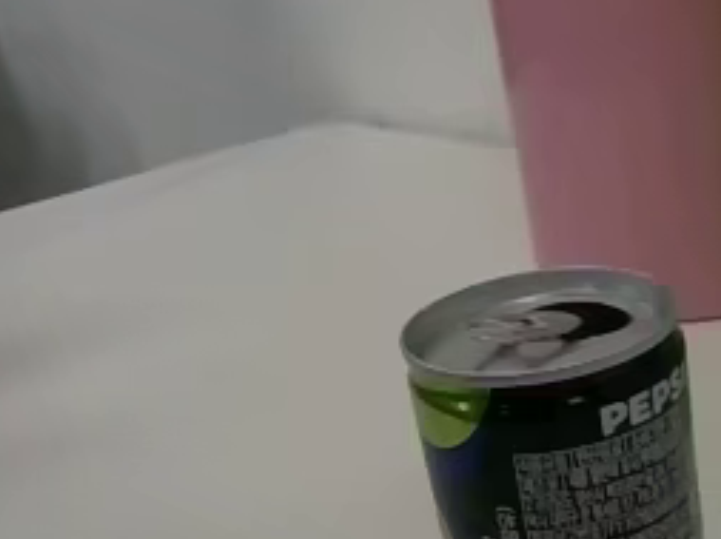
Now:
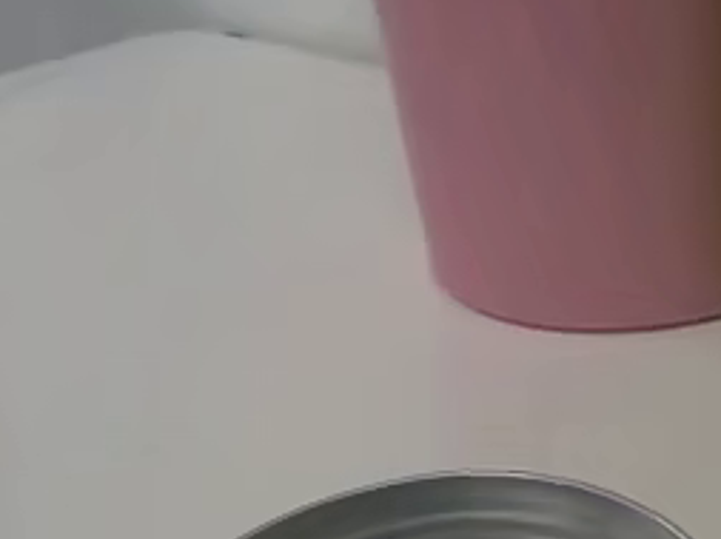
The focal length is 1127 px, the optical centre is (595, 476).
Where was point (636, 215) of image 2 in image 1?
[690, 234]
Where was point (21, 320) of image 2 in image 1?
[230, 323]
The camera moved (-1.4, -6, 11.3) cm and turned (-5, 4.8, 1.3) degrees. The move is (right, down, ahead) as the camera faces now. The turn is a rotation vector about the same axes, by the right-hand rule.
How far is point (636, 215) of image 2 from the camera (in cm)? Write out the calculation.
In image 1: (690, 234)
Lens distortion: small
Without the rotation = (690, 234) rotated by (5, -4.8, -1.3) degrees = (590, 129)
Disparity in y = 129 - 215 = -86 px
Pixels from centre = 129 - 476 = -347 px
Depth = (focal length * move down - pixels from centre * move ahead) / disparity = (1127 * (-6) - (-347) * 11.3) / (-86) = (-6762 - (-3921.1)) / (-86) = -2840.9 / (-86) = 33.0 cm
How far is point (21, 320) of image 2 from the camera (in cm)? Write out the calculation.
In image 1: (230, 323)
Lens distortion: small
Without the rotation = (230, 323) rotated by (5, -4.8, -1.3) degrees = (111, 225)
Disparity in y = 225 - 320 = -95 px
Pixels from centre = 225 - 476 = -251 px
Depth = (focal length * move down - pixels from centre * move ahead) / disparity = (1127 * (-6) - (-251) * 11.3) / (-95) = (-6762 - (-2836.3)) / (-95) = -3925.7 / (-95) = 41.3 cm
